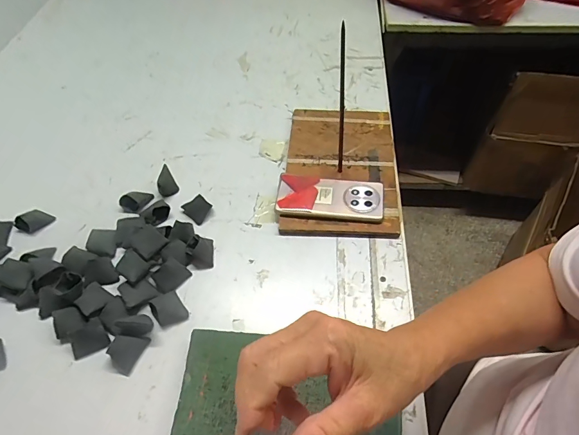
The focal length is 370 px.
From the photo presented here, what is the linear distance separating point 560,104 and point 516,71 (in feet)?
0.57

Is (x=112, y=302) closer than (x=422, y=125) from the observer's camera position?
Yes

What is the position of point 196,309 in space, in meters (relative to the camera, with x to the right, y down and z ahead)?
(-0.120, 0.120, 0.484)

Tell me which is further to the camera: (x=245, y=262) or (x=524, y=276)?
(x=245, y=262)

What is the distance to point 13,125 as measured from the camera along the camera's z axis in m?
0.76

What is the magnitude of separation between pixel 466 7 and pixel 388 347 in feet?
2.84

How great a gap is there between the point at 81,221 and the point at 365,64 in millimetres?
613

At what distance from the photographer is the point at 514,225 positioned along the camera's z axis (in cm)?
139.8

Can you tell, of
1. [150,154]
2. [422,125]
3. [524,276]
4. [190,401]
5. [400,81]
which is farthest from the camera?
[422,125]

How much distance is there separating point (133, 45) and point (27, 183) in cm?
43.1

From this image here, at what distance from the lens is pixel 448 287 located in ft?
4.18

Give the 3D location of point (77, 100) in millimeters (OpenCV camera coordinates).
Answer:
(-424, -234, 787)

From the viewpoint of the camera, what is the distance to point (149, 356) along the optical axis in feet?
1.48

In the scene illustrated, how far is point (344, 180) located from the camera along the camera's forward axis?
575mm

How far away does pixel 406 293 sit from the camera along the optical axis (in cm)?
47.5

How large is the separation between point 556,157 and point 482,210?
13.94 inches

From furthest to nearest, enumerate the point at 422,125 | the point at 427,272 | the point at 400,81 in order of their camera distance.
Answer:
1. the point at 427,272
2. the point at 422,125
3. the point at 400,81

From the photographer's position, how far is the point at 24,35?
95.0cm

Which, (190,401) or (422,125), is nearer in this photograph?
(190,401)

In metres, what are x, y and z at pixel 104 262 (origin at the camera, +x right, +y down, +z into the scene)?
(-0.254, 0.064, 0.525)

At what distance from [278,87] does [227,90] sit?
0.341 feet

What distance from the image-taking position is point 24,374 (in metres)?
0.45

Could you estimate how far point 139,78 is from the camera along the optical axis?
2.696 feet
